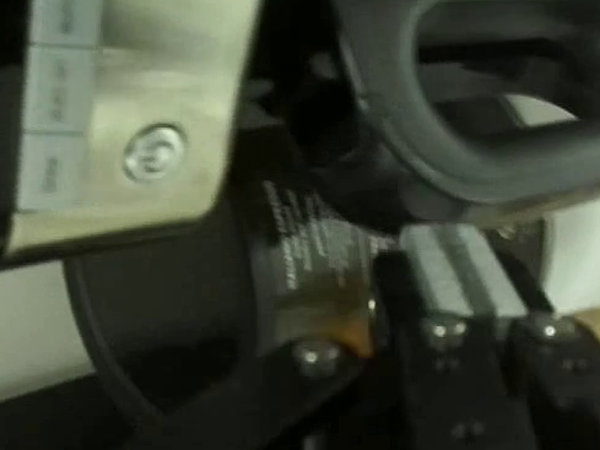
The carafe handle at (562, 146) and the round power button at (155, 151) are 11 centimeters apart.
From the viewpoint of this photo, the spot at pixel (423, 340) is 13 centimeters away.
From the camera's viewpoint, the closer of the carafe handle at (562, 146) and the round power button at (155, 151) is the round power button.
